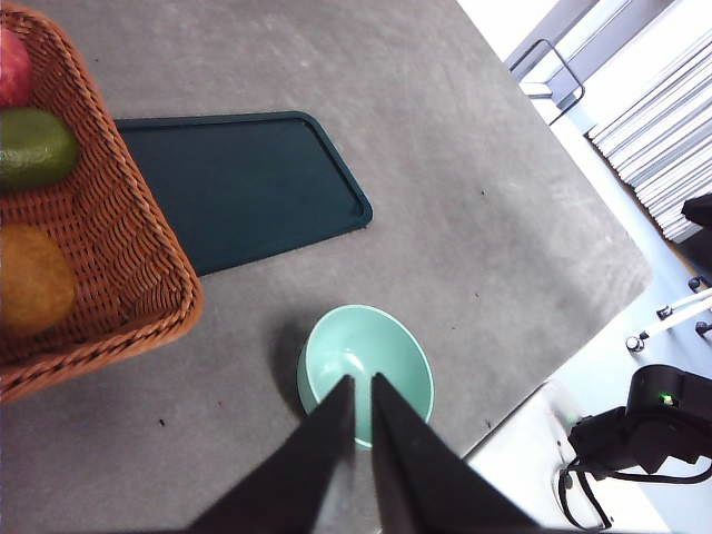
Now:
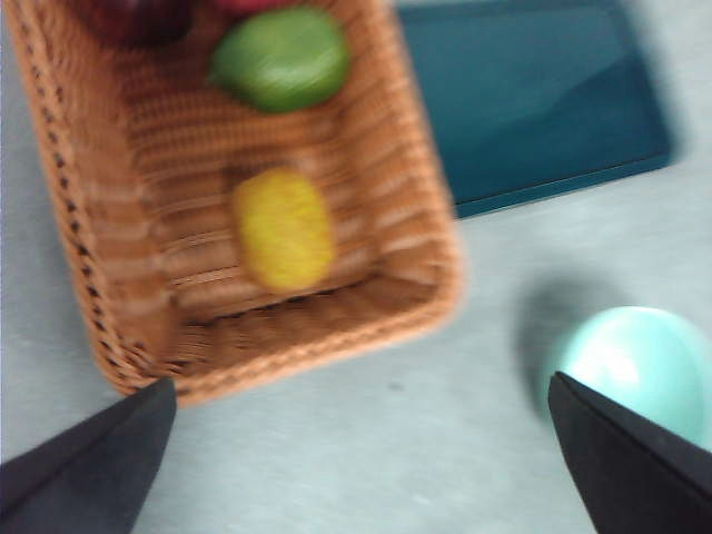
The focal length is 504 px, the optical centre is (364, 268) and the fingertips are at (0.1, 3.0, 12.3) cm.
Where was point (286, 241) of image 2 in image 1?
[22, 278]
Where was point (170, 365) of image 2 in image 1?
out of view
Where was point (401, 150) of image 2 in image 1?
[131, 207]
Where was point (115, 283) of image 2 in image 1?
out of view
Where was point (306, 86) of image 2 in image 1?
[36, 162]
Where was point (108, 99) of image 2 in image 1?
out of view
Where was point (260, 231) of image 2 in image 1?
out of view
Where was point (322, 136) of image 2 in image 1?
[61, 213]
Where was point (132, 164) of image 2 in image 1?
out of view
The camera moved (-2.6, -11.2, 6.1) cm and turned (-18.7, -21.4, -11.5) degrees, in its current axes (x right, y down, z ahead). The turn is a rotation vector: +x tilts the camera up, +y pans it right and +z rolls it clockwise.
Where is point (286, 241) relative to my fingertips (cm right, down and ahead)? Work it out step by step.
In image 1: (22, 278)
Lens distortion: small
With the camera's turn undone = (22, 278) rotated by (18.7, 21.4, 11.5) degrees = (258, 74)
Parallax in y = 74 - 241 = -167 px
Pixels from centre = 74 - 268 = -194 px
Depth = (focal length * move down - pixels from centre * move ahead) / parallax = (504 * (-11.2) - (-194) * 6.1) / (-167) = (-5644.8 - (-1183.4)) / (-167) = -4461.4 / (-167) = 26.7 cm
Right of the camera = (x - centre x) * depth / focal length = (286 - 364) * 26.7 / 504 = -4.1 cm
Down from the camera = (y - centre y) * depth / focal length = (241 - 268) * 26.7 / 504 = -1.4 cm
Offset = (right, down, depth) - fingertips = (-4.1, -1.4, 26.7) - (0.1, 3.0, 12.3) = (-4.2, -4.4, 14.4) cm
If I closed now, would that point be between the fingertips? no
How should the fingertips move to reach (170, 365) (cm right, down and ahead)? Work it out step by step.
In image 1: out of view, so can't triangulate
Depth ~ 24.9 cm
Right of the camera = (x - centre x) * depth / focal length = (170 - 364) * 24.9 / 504 = -9.6 cm
Down from the camera = (y - centre y) * depth / focal length = (365 - 268) * 24.9 / 504 = 4.8 cm
Offset = (right, down, depth) - fingertips = (-9.6, 4.8, 24.9) - (0.1, 3.0, 12.3) = (-9.7, 1.8, 12.6) cm
If I closed now, would that point be between the fingertips? no
